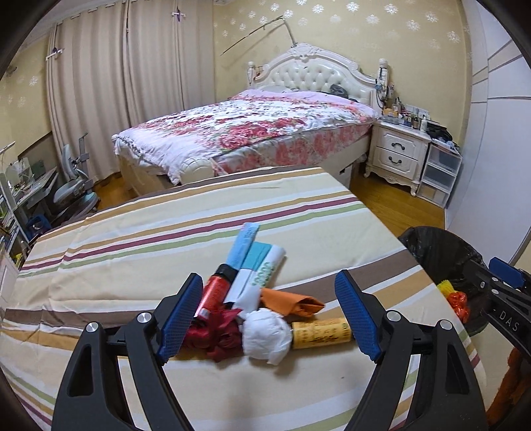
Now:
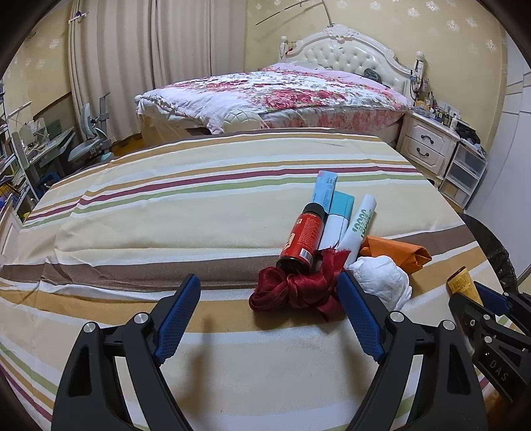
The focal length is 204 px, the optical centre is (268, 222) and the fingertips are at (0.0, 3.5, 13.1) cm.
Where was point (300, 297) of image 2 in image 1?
[193, 344]
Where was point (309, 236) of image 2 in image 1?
[210, 295]
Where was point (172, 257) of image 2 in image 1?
[129, 307]
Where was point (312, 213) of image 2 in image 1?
[219, 275]
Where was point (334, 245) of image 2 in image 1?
[235, 299]
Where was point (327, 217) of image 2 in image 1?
[237, 273]
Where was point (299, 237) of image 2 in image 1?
[202, 297]
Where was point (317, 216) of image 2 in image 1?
[221, 278]
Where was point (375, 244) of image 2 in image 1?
[267, 295]
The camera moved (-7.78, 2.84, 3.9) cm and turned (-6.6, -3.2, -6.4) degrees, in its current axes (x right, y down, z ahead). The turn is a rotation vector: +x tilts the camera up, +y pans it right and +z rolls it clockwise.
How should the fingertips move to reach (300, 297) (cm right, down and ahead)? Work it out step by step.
Same point in image 1: (193, 344)
Lens distortion: too large to triangulate
Estimated depth ≈ 11.3 cm
Right of the camera ≈ 1.9 cm
Down from the camera ≈ 4.4 cm
Offset = (right, down, depth) − fingertips = (1.9, 4.4, 11.3) − (0.0, 3.5, 13.1) = (1.9, 0.9, -1.8) cm
Between the fingers? yes
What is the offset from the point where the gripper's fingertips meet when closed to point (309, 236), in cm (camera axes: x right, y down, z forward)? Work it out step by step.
Same point in image 1: (210, 295)
Lens distortion: too large to triangulate
Estimated depth ≈ 14.4 cm
Right of the camera = (x − centre x) × depth ÷ focal length = (309 − 268) × 14.4 ÷ 204 = 2.9 cm
Down from the camera = (y − centre y) × depth ÷ focal length = (236 − 222) × 14.4 ÷ 204 = 1.0 cm
Offset = (right, down, depth) − fingertips = (2.9, 1.0, 14.4) − (0.0, 3.5, 13.1) = (2.9, -2.5, 1.3) cm
Between the fingers? no
